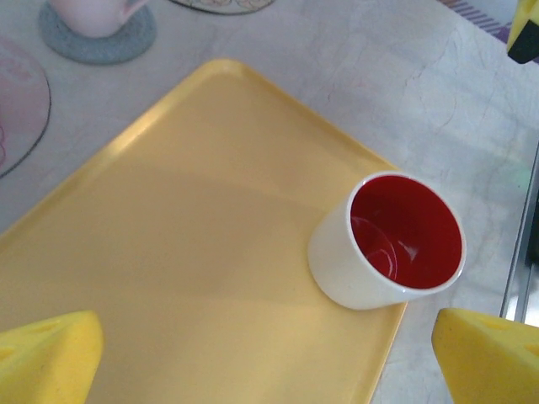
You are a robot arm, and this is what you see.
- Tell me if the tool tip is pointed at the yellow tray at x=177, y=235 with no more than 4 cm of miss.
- no
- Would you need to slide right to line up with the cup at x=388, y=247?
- yes
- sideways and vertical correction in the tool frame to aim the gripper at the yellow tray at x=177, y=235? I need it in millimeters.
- It's 68 mm left and 62 mm down.
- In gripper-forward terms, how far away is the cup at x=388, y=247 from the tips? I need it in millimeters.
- I'd say 168 mm.
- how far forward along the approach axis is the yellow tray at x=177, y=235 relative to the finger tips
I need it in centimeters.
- Around 15.1 cm forward.
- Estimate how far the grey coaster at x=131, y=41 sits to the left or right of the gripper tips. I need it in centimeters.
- Probably 13.1 cm left.
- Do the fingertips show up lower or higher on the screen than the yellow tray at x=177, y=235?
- In the photo, the fingertips appear lower than the yellow tray at x=177, y=235.
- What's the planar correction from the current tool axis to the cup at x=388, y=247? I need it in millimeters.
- The gripper should go 106 mm right and 86 mm down.
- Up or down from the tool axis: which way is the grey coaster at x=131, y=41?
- Move the gripper up.
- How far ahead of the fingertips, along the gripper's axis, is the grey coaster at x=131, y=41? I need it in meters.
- Looks like 0.292 m.
